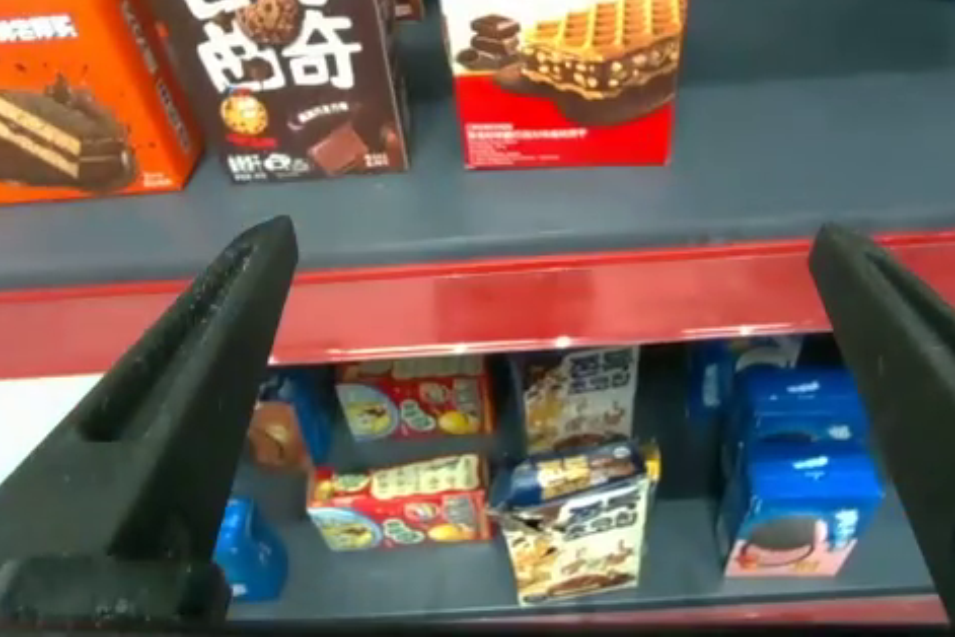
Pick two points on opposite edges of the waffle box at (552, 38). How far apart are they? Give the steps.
Real span ~ 9.9 cm
Endpoints: (447, 38), (684, 38)
Span in pixels = 684 - 447 = 237 px
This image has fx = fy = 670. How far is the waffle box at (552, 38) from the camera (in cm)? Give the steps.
Depth = focal length * real span / span in pixels = 670 * 9.9 / 237 = 28.0 cm
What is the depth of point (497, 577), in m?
0.583
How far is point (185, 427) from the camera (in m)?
0.083
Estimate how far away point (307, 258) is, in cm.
28.9
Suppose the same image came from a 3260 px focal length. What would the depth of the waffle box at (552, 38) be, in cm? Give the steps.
Depth = focal length * real span / span in pixels = 3260 * 9.9 / 237 = 136.2 cm
